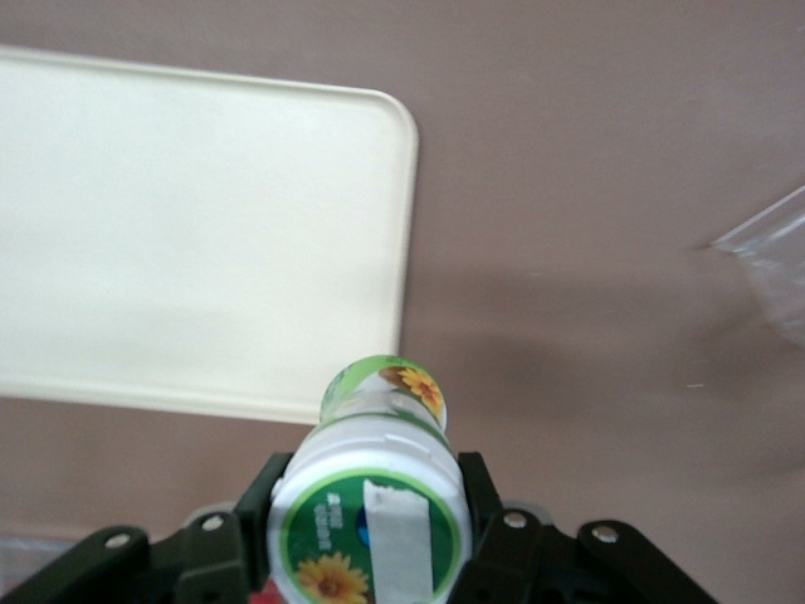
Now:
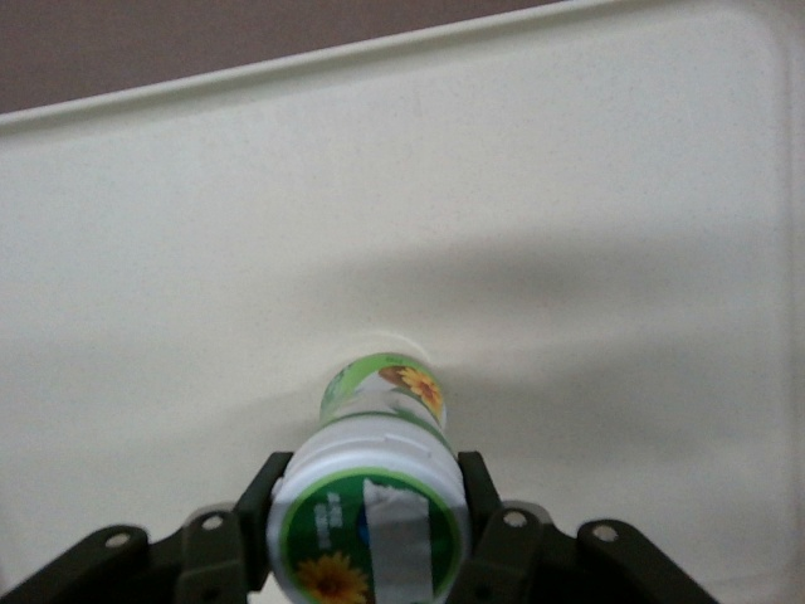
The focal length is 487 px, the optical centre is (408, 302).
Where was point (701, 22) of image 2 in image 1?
[364, 107]
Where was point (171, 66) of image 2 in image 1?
[95, 48]
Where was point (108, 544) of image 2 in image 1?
on the gripper
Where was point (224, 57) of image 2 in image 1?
[124, 52]
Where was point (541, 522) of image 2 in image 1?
on the gripper
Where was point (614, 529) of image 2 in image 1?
on the gripper
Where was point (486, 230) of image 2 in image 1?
[242, 180]
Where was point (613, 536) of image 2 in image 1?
on the gripper
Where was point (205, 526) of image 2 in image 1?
on the gripper
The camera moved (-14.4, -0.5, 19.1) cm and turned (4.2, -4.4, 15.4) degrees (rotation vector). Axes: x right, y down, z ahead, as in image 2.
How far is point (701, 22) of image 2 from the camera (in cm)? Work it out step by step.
Match in image 1: (364, 107)
Lens distortion: small
With the camera's turn undone = (364, 107) rotated by (-4.2, 4.4, -15.4) degrees = (358, 161)
Shift in x = 358 − 701 = -343 px
Pixels from centre = 358 − 408 = -50 px
Depth = (focal length × move right − pixels from centre × move ahead) / shift = (487 × (-14.4) − (-50) × 19.1) / (-343) = (-7012.8 − (-955)) / (-343) = -6057.8 / (-343) = 17.7 cm
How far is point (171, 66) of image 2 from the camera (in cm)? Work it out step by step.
Match in image 1: (95, 48)
Lens distortion: small
With the camera's turn undone = (95, 48) rotated by (-4.2, 4.4, -15.4) degrees = (106, 181)
Shift in y = 181 − 66 = 115 px
Pixels from centre = 181 − 302 = -121 px
Depth = (focal length × move down − pixels from centre × move ahead) / shift = (487 × (-0.5) − (-121) × 19.1) / 115 = (-243.5 − (-2311.1)) / 115 = 2067.6 / 115 = 18.0 cm
